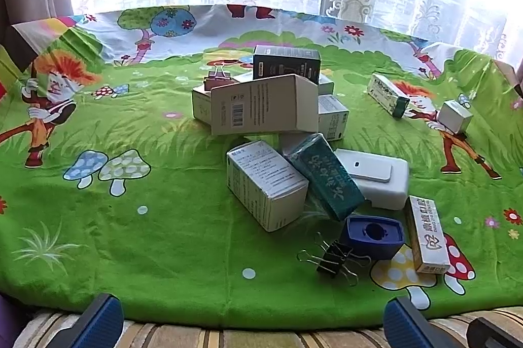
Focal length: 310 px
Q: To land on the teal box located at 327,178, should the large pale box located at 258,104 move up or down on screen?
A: Down.
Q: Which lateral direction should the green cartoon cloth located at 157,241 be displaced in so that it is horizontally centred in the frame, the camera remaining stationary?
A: Right.
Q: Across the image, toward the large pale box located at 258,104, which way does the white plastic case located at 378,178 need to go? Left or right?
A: Left.
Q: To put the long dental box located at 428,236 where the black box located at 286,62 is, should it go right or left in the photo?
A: Left.
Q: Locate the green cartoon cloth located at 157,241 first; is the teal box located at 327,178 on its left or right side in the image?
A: Right.
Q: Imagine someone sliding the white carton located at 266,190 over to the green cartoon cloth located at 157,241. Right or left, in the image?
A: Left.
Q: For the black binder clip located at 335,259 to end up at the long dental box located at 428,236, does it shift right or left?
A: Right.
